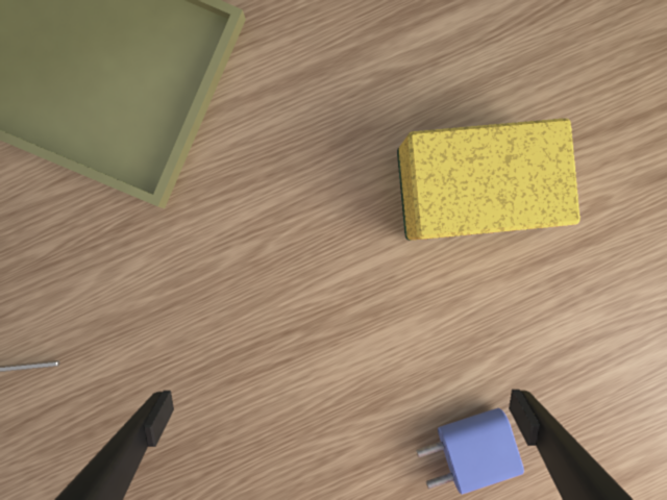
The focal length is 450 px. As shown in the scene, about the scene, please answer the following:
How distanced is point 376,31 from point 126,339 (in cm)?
23.4

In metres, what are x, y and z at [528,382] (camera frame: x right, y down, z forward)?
(0.117, 0.079, 0.270)

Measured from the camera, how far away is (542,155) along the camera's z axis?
0.233 metres

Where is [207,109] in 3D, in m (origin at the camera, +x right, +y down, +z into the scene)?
(-0.074, -0.082, 0.266)

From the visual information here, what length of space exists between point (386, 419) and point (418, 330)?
2.20 inches

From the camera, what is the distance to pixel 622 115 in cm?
27.2

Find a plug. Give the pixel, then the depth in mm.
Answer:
(476, 451), 253 mm

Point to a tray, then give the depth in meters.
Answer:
(113, 84), 0.262 meters

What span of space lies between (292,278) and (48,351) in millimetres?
148

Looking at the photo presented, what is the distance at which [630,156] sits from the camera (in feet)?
0.894

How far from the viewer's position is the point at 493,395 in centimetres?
27.0

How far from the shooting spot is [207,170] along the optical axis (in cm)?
26.6

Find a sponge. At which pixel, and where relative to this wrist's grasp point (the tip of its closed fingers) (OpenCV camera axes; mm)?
(488,179), offset (77, -82, 94)

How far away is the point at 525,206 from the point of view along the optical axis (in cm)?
23.3

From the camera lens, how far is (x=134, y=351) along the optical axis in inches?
10.42

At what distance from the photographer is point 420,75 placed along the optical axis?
0.884 feet

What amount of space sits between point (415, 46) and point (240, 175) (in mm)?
129
